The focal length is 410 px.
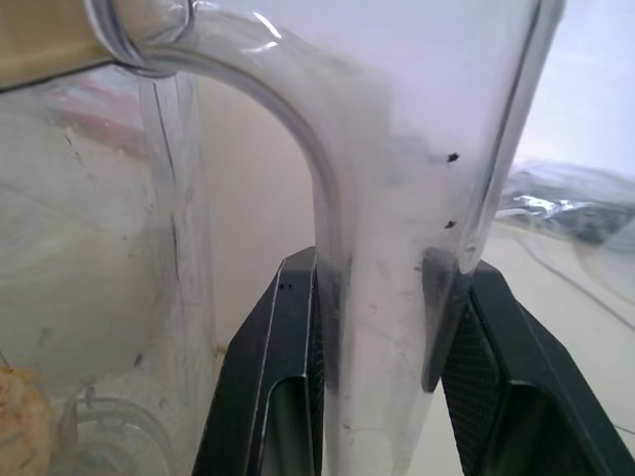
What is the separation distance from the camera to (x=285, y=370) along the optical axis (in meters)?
0.060

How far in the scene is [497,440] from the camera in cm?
6.2

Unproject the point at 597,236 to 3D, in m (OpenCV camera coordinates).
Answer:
(0.287, -0.001, 0.429)

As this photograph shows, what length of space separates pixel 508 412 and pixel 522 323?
0.015m

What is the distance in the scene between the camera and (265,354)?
0.203 feet

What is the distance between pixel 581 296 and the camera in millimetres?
370

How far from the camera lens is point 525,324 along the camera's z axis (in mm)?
68

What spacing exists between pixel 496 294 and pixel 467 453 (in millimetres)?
27

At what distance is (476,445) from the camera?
6.5 centimetres

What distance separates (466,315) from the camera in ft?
0.226

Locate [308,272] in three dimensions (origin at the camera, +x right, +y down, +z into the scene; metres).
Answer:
(-0.002, 0.006, 0.071)

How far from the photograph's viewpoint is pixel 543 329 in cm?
6.9

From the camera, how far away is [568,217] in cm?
46.4

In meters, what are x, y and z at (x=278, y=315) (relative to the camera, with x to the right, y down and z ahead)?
(-0.006, 0.012, 0.066)

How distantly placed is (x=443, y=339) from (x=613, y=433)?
2.6cm
